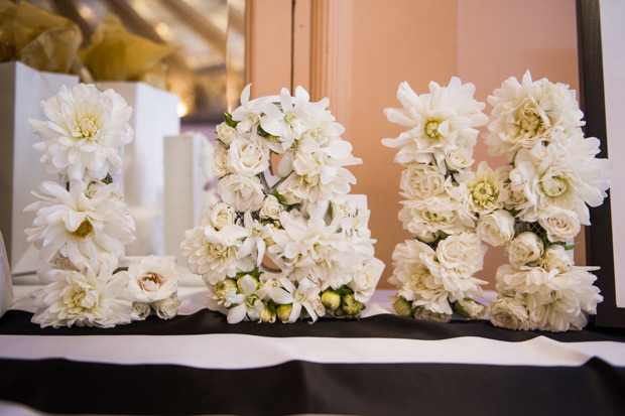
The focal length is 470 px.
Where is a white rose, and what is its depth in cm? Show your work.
Position in the image: (153, 278)
Endpoints: (128, 288), (176, 268)
Apparent span = √((176 − 128)² + (288 − 268)²) = 52 px
Real span ≈ 5.3 cm
Distance from the camera = focal length × real span / apparent span = 470 × 5.3 / 52 = 47.9 cm
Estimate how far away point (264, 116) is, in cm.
46.2
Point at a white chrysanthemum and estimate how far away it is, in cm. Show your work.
Position in the image: (80, 225)
Endpoints: (25, 210), (132, 232)
Apparent span = √((132 − 25)² + (232 − 210)²) = 109 px
Real span ≈ 10.2 cm
Distance from the camera = focal length × real span / apparent span = 470 × 10.2 / 109 = 44.0 cm
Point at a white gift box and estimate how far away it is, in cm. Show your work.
Position in the image: (146, 160)
Endpoints: (146, 84), (146, 253)
Apparent span = 253 − 84 = 169 px
Real span ≈ 22.5 cm
Distance from the camera = focal length × real span / apparent span = 470 × 22.5 / 169 = 62.6 cm
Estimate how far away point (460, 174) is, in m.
0.49
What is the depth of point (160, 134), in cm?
62.9
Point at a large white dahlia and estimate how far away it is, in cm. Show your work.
Position in the image: (84, 132)
Endpoints: (45, 167), (121, 97)
Apparent span = √((121 − 45)² + (167 − 97)²) = 103 px
Real span ≈ 9.8 cm
Distance from the camera = focal length × real span / apparent span = 470 × 9.8 / 103 = 44.7 cm
